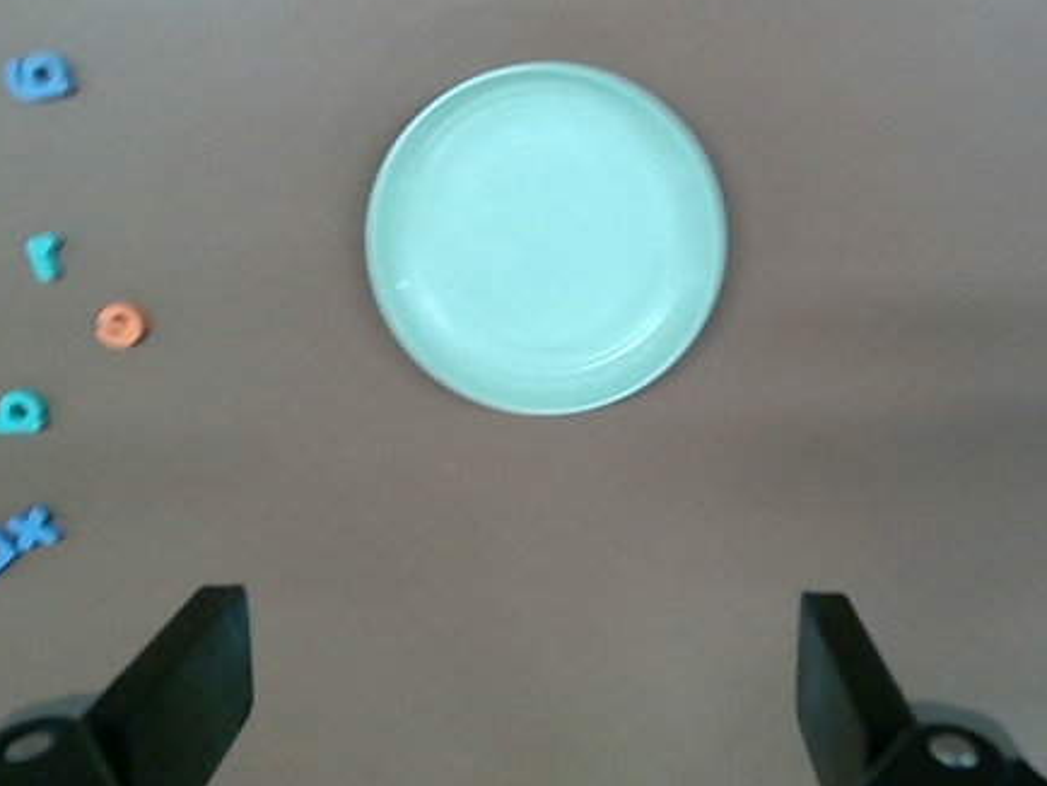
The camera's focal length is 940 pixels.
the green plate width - 200 mm
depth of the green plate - 542 mm
